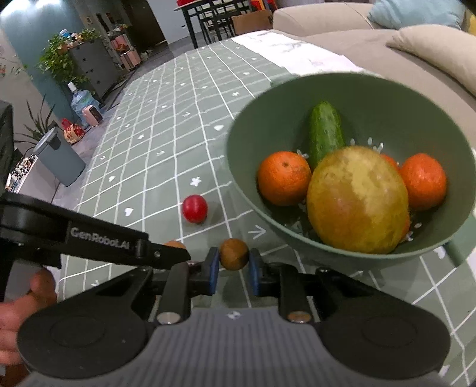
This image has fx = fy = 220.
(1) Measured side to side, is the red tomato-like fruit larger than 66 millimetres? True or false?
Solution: False
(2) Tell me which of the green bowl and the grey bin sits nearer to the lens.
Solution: The green bowl
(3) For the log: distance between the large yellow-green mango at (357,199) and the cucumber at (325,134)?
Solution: 106 millimetres
